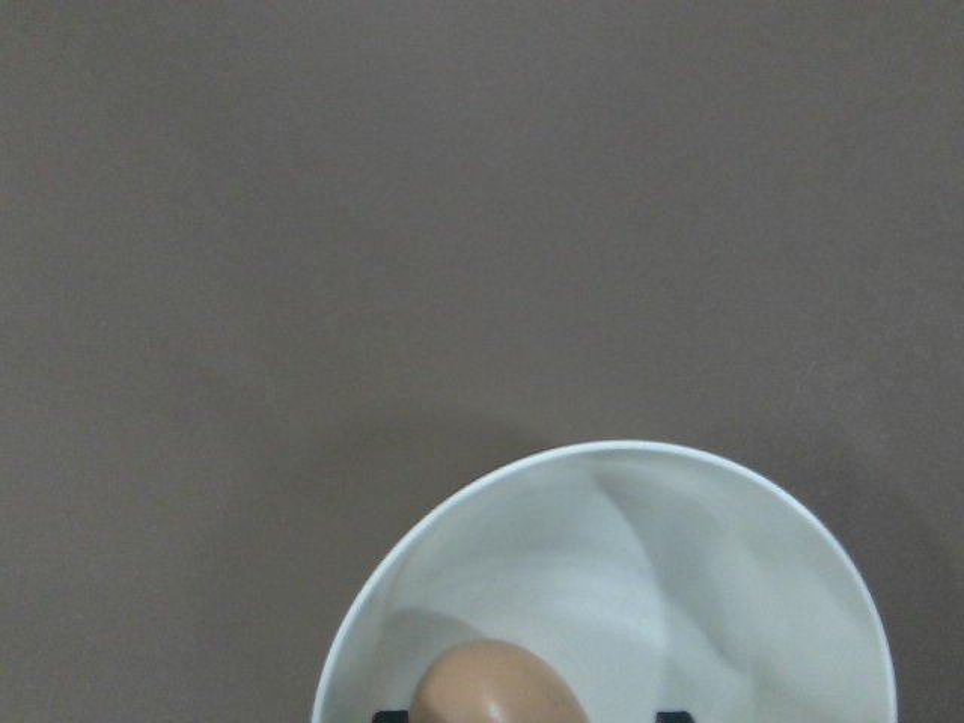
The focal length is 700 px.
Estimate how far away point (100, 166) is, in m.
0.174
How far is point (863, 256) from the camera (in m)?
0.196
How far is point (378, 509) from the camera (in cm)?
18.2
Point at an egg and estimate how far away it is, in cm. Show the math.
Location: (484, 681)
Edges: (420, 681), (564, 681)
Span in the image = 564 − 420 = 144 px
True span ≈ 3.6 cm
Distance from the camera = focal length × true span / span in the image = 700 × 3.6 / 144 = 17.5 cm
